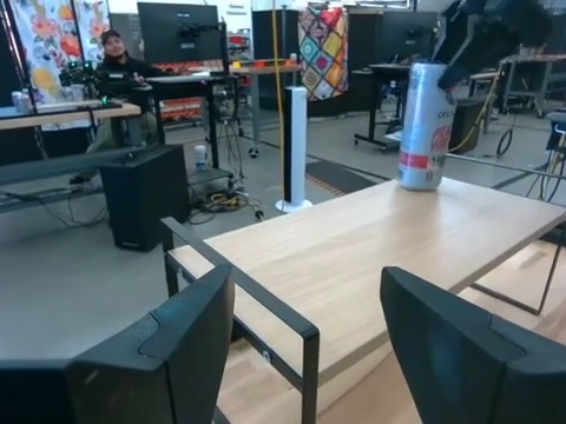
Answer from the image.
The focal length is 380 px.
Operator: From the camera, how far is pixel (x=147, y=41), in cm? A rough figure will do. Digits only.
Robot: 273
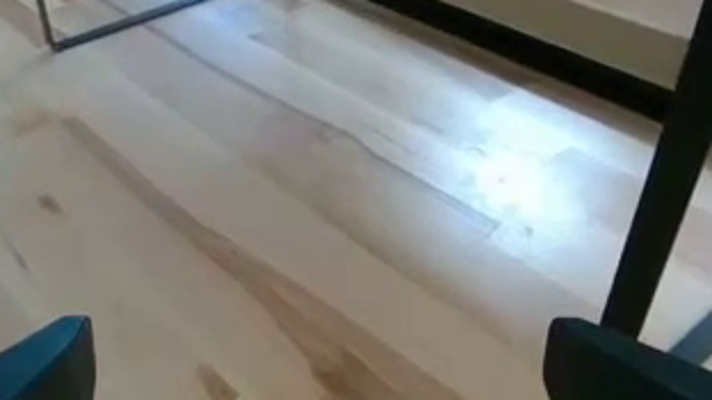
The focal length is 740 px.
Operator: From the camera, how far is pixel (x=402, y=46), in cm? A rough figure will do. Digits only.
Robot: 48
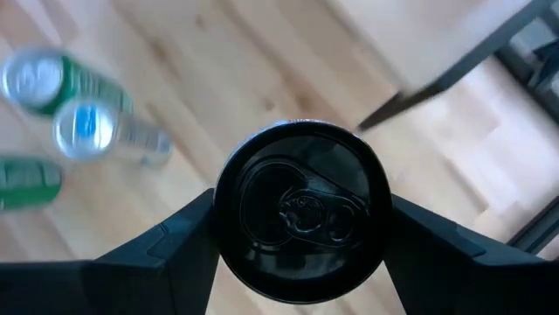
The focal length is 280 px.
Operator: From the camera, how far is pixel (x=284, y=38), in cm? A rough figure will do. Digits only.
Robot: 39
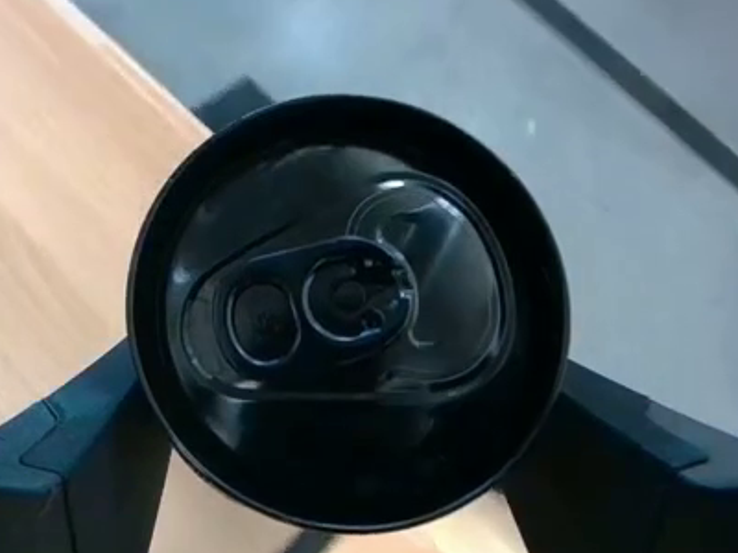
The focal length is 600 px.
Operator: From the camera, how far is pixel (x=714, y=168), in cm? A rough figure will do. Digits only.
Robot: 151
